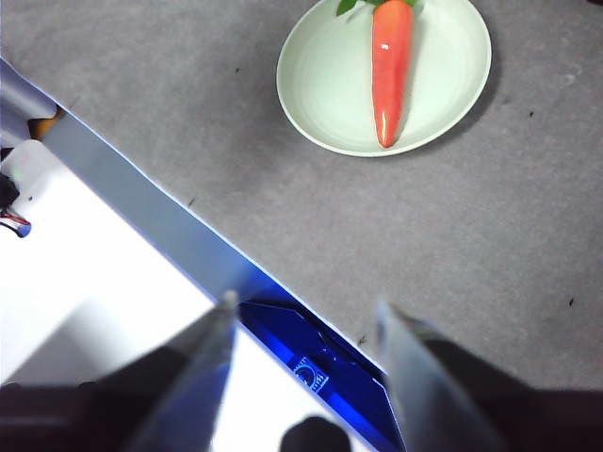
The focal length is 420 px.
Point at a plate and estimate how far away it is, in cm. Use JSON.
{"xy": [323, 70], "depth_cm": 43.5}
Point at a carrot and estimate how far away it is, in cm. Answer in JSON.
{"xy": [392, 18], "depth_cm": 39.0}
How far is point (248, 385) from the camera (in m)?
0.358
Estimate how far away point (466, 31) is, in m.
0.396
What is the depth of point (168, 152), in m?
0.455
